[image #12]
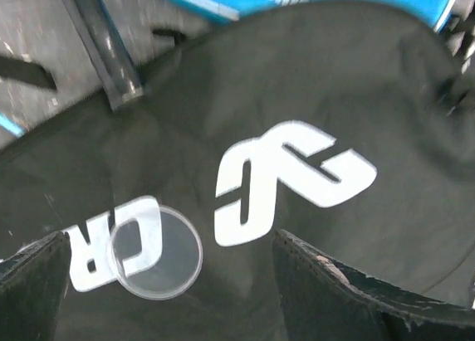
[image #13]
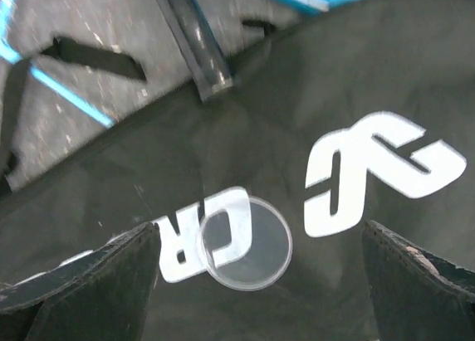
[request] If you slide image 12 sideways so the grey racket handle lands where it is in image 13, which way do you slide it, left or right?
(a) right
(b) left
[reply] a
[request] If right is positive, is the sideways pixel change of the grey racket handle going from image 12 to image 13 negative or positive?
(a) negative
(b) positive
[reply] b
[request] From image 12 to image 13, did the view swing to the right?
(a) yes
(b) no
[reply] b
